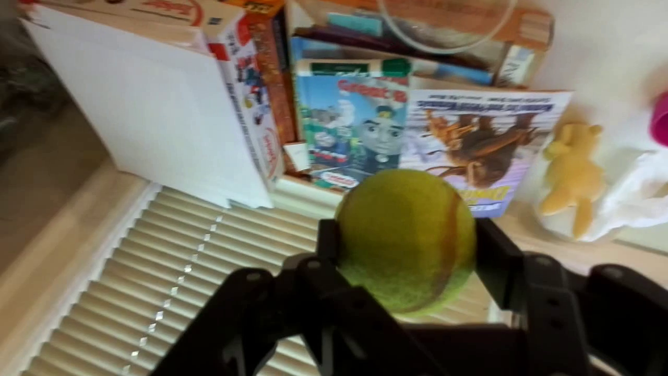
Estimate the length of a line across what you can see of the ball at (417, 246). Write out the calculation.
True span ≈ 5.7 cm
Edges: (347, 193), (464, 282)
Span in the image = √((464 - 347)² + (282 - 193)²) = 147 px
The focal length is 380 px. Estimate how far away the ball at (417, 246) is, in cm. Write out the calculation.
Depth = focal length × true span / span in the image = 380 × 5.7 / 147 = 14.7 cm
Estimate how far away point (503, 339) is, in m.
0.091
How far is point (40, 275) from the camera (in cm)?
59.6
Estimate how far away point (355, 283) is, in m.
0.146
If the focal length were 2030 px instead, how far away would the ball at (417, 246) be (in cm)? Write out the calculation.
Depth = focal length × true span / span in the image = 2030 × 5.7 / 147 = 78.7 cm
